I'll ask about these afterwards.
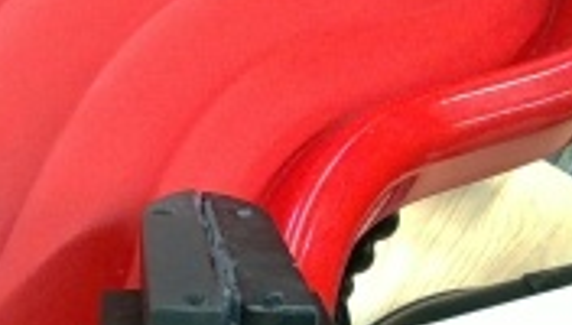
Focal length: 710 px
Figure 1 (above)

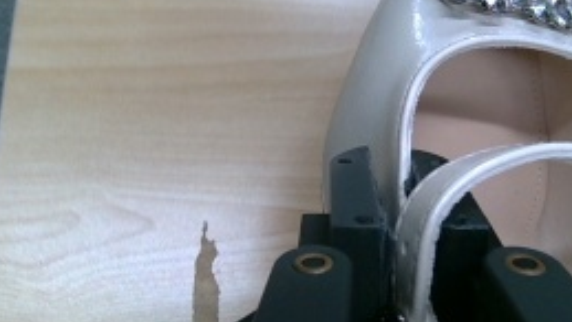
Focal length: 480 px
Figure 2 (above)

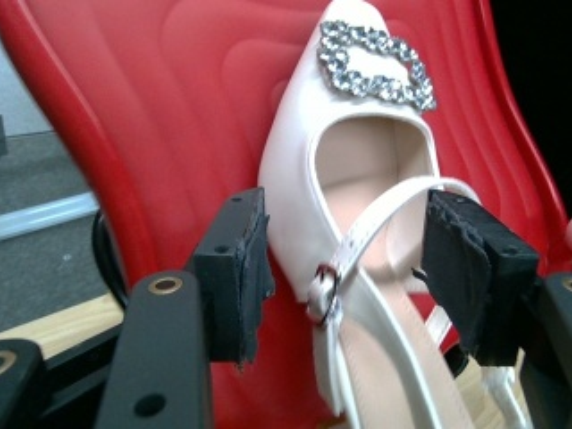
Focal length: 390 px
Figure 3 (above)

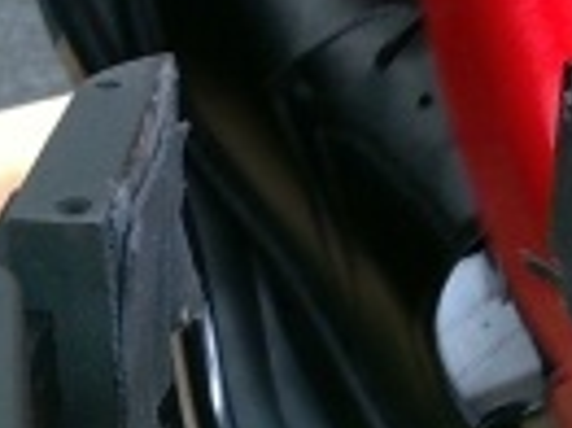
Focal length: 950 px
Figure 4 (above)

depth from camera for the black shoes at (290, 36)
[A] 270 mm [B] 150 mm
A

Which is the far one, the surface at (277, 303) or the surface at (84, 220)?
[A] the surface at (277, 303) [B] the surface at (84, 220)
A

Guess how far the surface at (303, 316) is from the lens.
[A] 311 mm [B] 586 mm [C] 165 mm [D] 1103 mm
A

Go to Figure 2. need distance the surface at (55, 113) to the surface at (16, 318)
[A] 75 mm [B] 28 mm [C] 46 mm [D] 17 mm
A

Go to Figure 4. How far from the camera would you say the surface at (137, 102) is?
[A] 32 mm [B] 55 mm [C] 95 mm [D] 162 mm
C

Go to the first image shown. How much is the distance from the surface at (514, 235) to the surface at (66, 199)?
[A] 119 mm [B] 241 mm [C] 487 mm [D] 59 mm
C

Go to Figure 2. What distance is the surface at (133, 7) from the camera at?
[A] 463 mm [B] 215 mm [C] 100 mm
B

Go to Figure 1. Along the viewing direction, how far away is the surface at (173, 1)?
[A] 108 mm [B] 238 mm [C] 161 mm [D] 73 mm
C

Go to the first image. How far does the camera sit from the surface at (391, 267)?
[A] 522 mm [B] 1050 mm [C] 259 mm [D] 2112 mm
A

